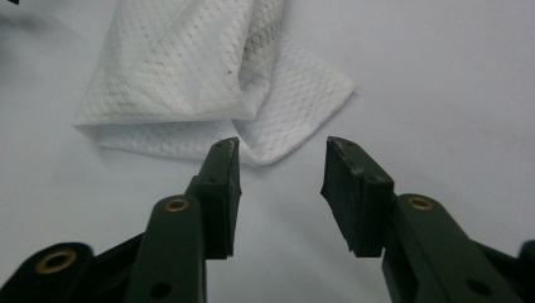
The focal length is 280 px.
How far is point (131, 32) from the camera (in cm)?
16.7
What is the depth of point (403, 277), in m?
0.063
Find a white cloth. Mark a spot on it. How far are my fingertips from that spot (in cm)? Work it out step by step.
Where the fingertips would meet: at (288, 167), depth ~ 11.2 cm
White cloth: at (205, 78), depth ~ 14.6 cm
Ahead = object depth - fingertip depth = 14.6 - 11.2 = 3.4 cm
Right of the fingertips ~ -4.2 cm
Down from the fingertips ~ -4.5 cm
Distance = sqrt(ahead**2 + right**2 + down**2) = sqrt(3.4**2 + (-4.2)**2 + (-4.5)**2) = 7.0 cm
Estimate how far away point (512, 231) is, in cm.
12.6
